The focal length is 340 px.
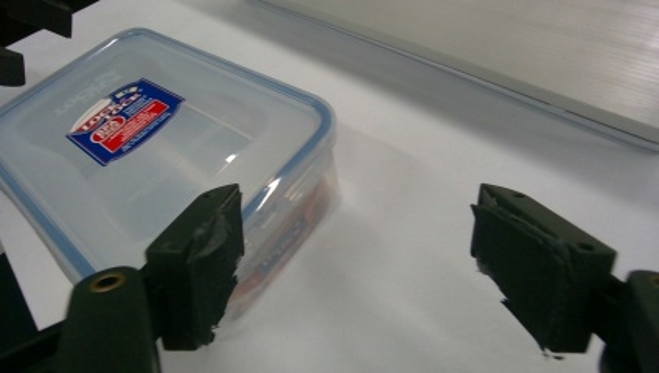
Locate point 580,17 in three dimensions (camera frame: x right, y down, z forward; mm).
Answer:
(187, -126, 248)

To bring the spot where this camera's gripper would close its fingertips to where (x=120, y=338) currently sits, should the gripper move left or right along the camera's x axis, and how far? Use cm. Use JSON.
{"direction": "left", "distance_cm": 4.0}

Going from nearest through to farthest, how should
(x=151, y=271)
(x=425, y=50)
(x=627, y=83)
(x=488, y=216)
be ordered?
1. (x=151, y=271)
2. (x=488, y=216)
3. (x=627, y=83)
4. (x=425, y=50)

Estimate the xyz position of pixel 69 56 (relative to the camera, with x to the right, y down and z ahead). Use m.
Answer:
(-0.278, -0.141, 0.360)

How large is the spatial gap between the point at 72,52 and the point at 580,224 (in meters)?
0.483

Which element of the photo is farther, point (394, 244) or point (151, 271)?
point (394, 244)

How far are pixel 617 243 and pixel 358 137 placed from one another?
0.517 feet

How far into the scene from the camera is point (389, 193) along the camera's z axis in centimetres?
21.1

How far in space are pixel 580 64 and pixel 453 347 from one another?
201mm

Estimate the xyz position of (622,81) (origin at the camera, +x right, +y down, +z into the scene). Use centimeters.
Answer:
(18.3, -6.6, 20.9)

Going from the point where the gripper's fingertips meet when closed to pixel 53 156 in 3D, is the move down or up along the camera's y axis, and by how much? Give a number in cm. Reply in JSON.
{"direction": "up", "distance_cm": 2.6}

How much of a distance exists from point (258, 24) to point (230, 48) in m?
0.044

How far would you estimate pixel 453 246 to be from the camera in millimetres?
186

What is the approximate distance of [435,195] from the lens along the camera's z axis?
20.4cm

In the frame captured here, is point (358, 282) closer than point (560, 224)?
No

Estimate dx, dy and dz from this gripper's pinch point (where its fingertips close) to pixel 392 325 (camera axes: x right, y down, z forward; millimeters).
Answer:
(24, 62, 59)

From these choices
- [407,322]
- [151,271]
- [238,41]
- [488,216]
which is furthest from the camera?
[238,41]

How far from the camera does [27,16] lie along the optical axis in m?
0.247

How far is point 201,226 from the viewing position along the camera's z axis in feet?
0.247

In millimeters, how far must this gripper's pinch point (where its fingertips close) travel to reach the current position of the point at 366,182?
109

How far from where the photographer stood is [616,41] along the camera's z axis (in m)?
0.229

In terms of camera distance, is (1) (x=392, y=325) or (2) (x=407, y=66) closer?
(1) (x=392, y=325)

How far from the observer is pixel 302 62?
299 millimetres

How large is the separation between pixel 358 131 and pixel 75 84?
0.189 metres

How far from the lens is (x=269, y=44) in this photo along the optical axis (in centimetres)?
32.2

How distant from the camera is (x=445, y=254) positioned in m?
0.185

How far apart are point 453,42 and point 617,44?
10.6cm
